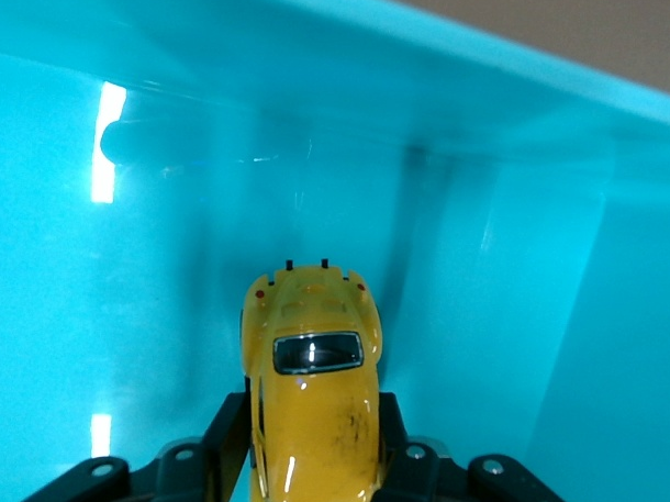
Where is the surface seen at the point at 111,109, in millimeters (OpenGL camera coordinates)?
(-73, 46, -139)

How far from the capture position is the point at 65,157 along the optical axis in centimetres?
13.9

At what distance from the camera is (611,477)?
0.19 meters

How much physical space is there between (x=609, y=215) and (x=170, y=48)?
19.4cm

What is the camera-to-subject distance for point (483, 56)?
2.63 inches

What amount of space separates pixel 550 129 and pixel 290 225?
95mm

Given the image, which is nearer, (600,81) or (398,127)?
(600,81)

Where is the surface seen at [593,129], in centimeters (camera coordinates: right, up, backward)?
(5.9, 2.8, -9.6)

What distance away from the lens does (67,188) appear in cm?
14.1

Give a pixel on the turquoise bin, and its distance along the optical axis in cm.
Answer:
(499, 348), 20.5 cm

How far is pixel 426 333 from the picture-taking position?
0.631ft

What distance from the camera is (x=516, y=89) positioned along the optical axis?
0.08 metres

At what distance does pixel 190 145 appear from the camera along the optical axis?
5.82 inches

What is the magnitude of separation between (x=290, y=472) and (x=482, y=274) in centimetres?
12.0

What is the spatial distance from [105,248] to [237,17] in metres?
0.11

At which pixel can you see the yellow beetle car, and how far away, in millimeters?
(311,391), 121 millimeters

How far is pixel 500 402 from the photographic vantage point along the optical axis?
0.701 ft

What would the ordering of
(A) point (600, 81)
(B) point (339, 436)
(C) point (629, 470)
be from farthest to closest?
1. (C) point (629, 470)
2. (B) point (339, 436)
3. (A) point (600, 81)

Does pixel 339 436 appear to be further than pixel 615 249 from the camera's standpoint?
No
